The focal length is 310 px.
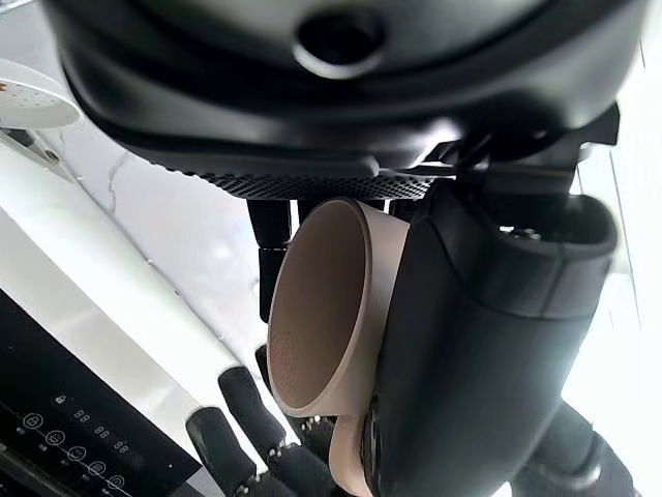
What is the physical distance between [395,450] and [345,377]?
0.020m

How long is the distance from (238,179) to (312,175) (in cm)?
3.2

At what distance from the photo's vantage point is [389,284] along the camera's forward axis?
8.1 centimetres

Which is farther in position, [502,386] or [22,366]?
[22,366]

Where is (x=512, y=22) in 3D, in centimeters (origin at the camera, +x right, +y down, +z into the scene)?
(2.2, -3.1, 4.1)

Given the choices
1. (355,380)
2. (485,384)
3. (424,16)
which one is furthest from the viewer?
(355,380)

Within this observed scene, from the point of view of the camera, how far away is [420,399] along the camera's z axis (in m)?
0.067

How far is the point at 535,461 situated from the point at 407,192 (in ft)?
0.299

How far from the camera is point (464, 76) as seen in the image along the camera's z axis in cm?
4.6

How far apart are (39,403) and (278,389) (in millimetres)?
289

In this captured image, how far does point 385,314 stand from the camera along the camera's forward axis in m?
0.080

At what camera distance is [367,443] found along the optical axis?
8.6 centimetres

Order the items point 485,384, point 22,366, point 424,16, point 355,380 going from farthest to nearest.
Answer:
point 22,366 → point 355,380 → point 485,384 → point 424,16

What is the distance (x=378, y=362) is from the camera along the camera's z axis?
0.080 m

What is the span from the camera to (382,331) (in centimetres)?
8.0

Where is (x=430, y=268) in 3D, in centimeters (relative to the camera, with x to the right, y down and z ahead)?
(1.7, 0.2, 6.1)

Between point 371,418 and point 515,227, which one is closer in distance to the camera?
point 515,227

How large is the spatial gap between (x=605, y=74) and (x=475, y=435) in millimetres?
69

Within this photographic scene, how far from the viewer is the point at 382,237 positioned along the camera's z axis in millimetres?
88

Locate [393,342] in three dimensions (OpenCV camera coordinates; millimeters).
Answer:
(11, 19, 72)

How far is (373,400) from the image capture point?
8.4 cm

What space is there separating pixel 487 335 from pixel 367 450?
5.2 cm

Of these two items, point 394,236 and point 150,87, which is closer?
point 150,87
